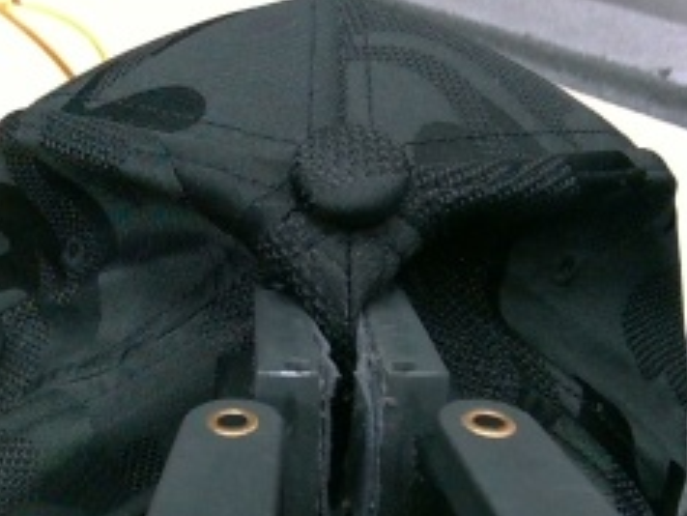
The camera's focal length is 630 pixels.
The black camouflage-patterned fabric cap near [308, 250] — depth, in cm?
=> 9.1 cm
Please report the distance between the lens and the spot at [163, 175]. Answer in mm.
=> 96 mm
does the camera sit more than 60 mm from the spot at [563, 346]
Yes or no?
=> yes
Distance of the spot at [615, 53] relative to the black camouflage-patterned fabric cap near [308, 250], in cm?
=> 159.5 cm
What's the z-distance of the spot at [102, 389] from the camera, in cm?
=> 10.0 cm
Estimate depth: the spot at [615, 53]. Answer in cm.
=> 149.6 cm
